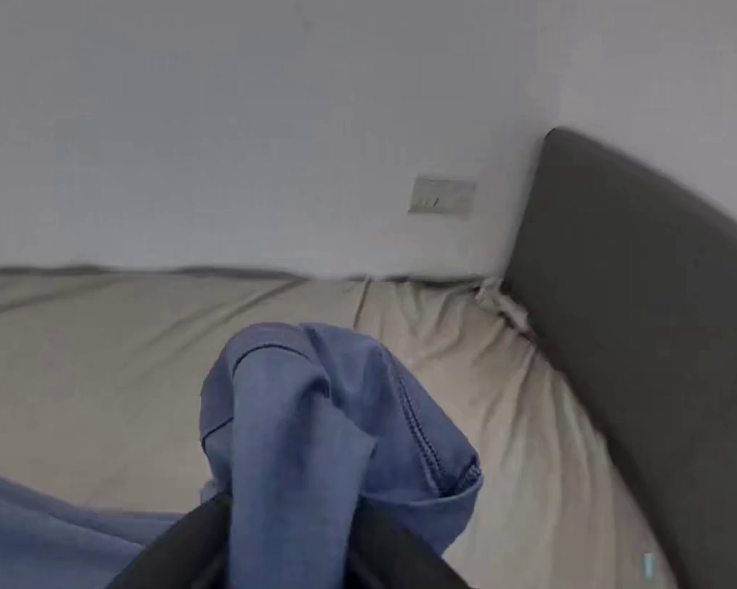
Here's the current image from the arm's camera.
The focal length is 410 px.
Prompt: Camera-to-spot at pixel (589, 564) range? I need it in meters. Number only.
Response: 0.519

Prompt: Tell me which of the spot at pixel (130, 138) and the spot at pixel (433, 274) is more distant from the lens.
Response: spot at pixel (433, 274)

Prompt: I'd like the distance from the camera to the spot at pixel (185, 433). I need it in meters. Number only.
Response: 0.608

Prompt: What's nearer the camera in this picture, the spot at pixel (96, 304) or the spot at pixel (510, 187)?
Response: spot at pixel (96, 304)

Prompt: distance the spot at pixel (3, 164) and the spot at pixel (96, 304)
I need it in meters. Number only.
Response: 0.466

